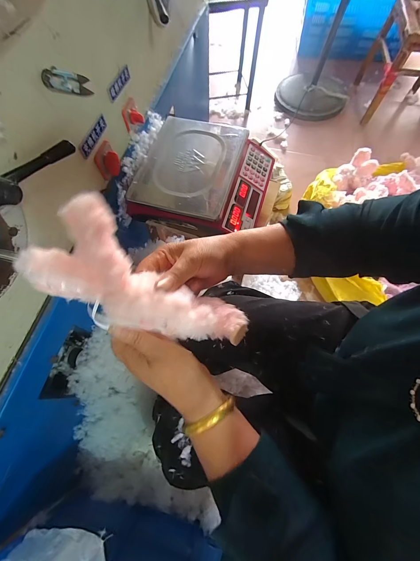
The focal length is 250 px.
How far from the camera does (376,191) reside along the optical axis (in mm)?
1067

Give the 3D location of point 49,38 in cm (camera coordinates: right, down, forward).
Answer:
(-23.0, -34.6, 35.6)

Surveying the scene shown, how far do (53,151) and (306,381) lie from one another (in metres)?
0.446

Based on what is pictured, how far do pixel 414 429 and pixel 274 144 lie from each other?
1.501m

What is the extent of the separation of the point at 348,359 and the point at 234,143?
583 millimetres

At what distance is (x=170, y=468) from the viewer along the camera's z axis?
1.475 feet

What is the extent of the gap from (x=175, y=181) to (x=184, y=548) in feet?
2.899

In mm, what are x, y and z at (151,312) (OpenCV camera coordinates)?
(-53, 28, 223)

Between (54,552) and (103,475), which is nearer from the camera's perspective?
(54,552)

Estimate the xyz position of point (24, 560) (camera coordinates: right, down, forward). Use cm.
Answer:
(-27.5, 41.4, 36.9)

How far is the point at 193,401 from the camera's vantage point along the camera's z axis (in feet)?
0.808

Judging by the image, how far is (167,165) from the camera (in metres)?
0.600

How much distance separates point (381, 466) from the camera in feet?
0.582

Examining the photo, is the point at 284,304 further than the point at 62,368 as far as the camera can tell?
No

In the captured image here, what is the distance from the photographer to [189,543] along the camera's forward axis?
62.4 centimetres

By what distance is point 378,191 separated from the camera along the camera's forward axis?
1.063 meters

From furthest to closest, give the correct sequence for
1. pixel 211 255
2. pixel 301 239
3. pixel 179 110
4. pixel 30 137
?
1. pixel 179 110
2. pixel 30 137
3. pixel 301 239
4. pixel 211 255

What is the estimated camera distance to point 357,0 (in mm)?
1413

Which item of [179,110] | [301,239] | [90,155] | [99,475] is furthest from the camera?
[179,110]

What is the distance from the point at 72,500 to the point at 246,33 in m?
1.953

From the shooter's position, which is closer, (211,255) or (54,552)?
(211,255)

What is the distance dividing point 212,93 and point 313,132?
71.0 centimetres

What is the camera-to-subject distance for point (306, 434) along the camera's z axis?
13.93 inches
